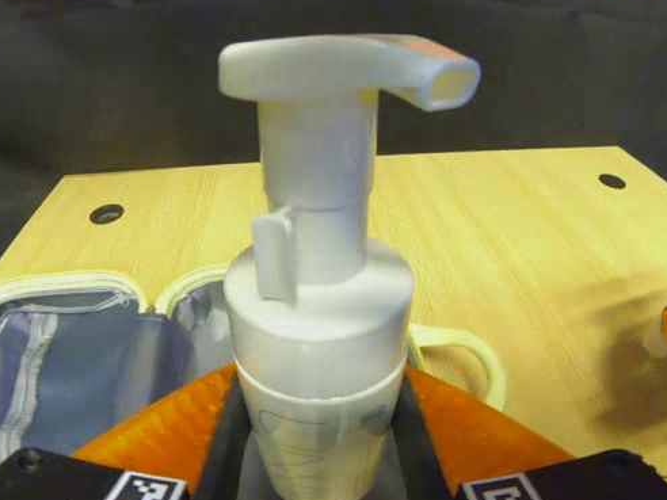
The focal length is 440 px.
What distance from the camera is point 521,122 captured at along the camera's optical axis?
2.209 ft

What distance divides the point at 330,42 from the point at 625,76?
833 millimetres

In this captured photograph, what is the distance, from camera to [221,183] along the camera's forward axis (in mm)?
681

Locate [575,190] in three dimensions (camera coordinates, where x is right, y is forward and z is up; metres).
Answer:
(0.405, 0.639, 0.100)

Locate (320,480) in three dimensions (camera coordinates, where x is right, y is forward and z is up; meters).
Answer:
(-0.004, 0.136, -0.095)

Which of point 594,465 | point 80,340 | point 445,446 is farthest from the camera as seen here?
point 80,340

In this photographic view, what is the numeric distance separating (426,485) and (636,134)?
3.133 feet

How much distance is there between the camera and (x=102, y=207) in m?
0.619

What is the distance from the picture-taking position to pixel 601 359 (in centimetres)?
37.0

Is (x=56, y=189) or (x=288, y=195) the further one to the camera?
(x=56, y=189)

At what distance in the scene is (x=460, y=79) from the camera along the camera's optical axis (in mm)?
72

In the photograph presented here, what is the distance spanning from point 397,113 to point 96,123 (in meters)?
0.477

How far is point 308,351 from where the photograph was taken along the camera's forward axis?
93 millimetres

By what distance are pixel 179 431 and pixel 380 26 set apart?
573 millimetres

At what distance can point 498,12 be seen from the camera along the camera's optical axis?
0.500 metres

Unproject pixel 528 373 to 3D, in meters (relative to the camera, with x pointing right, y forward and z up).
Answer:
(0.182, 0.369, -0.138)

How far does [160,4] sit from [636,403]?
0.743m

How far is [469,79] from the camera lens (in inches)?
2.90

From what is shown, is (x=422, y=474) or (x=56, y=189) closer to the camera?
(x=422, y=474)

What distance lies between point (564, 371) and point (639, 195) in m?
0.468

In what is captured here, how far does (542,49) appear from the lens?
0.555 metres

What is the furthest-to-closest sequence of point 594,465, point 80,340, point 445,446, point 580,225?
point 580,225 → point 80,340 → point 445,446 → point 594,465
